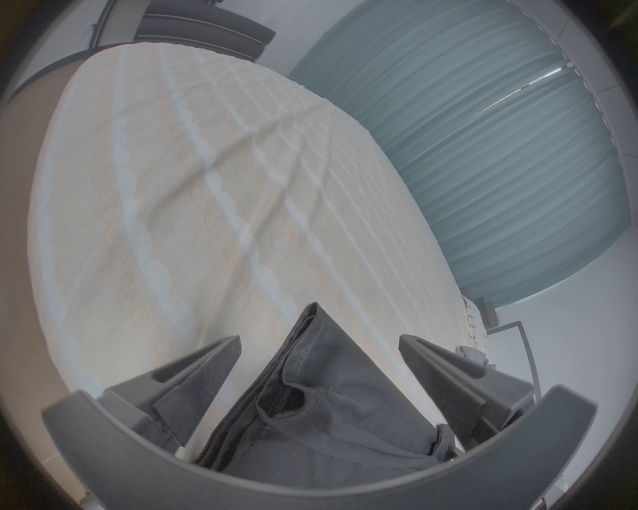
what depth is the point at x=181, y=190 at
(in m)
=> 0.113 meters
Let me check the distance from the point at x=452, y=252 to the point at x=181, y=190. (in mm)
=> 1791 millimeters
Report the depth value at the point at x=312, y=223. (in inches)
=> 8.2 inches
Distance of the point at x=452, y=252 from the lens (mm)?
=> 1314 millimeters
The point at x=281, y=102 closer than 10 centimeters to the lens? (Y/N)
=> N
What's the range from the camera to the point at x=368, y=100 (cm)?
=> 115.3 centimeters
